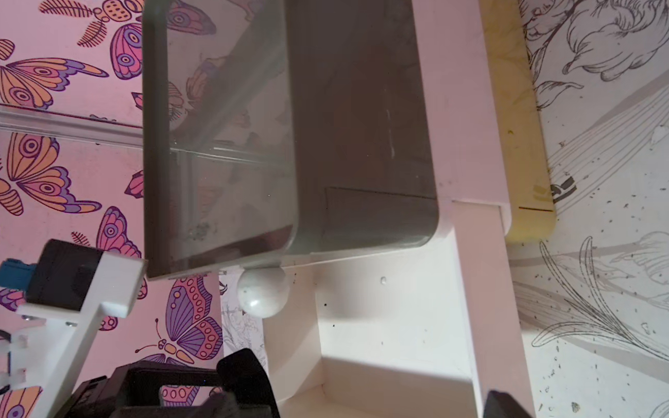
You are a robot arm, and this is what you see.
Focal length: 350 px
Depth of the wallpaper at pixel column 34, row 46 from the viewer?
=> About 0.522 meters
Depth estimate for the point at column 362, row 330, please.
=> About 0.277 meters
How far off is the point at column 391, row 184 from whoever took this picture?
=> About 0.127 meters
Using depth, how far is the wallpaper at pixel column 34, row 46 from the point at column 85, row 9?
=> About 0.115 meters
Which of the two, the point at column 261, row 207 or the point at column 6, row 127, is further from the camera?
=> The point at column 6, row 127
